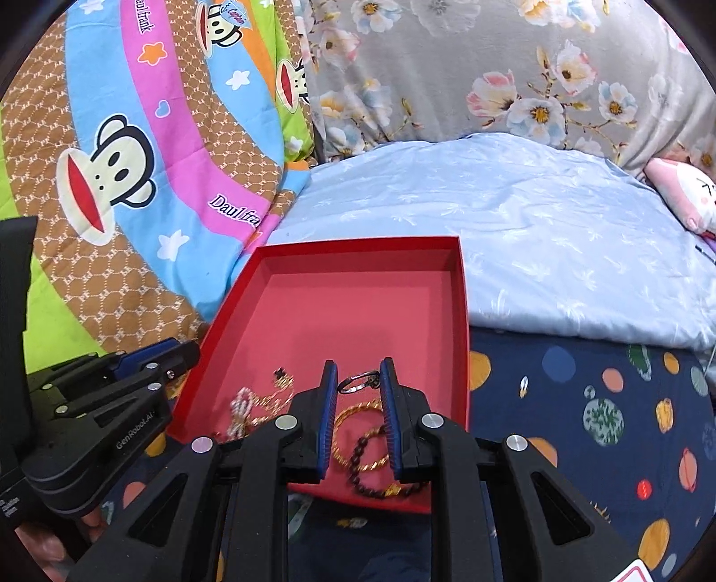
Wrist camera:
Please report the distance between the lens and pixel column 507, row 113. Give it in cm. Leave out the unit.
66.6

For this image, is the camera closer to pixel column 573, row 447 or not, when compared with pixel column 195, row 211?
yes

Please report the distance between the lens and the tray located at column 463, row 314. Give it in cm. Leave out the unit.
21.4

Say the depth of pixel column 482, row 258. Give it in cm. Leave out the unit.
31.5

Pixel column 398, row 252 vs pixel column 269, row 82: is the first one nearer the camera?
yes

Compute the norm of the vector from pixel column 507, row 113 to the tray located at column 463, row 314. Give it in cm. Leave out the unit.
87.8

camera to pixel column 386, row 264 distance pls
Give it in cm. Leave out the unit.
30.7

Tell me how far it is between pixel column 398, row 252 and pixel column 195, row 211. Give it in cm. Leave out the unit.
36.1

